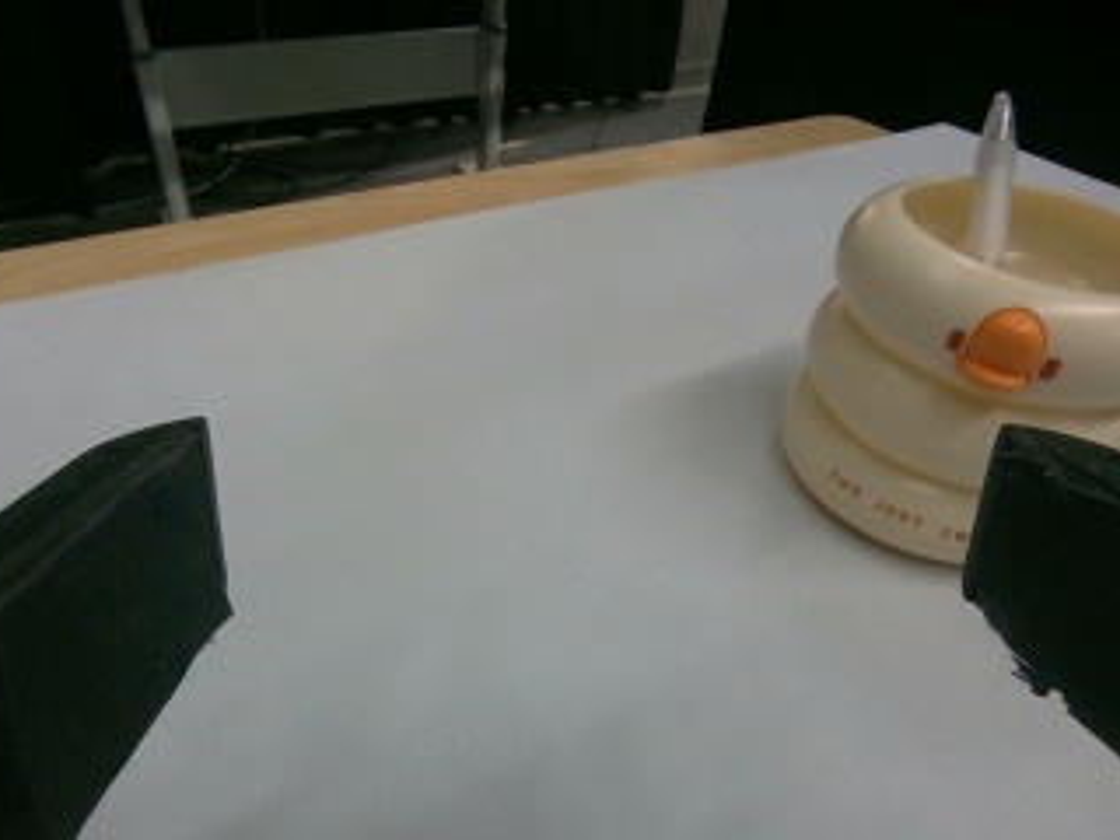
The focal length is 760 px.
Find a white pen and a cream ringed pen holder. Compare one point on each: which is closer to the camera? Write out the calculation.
White pen: pixel (999, 134), depth ≈ 24.0 cm
Cream ringed pen holder: pixel (960, 344), depth ≈ 19.9 cm
Depths: 19.9 < 24.0
Answer: cream ringed pen holder
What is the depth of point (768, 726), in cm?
20.0
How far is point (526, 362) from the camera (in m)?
0.323
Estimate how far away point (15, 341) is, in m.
0.312
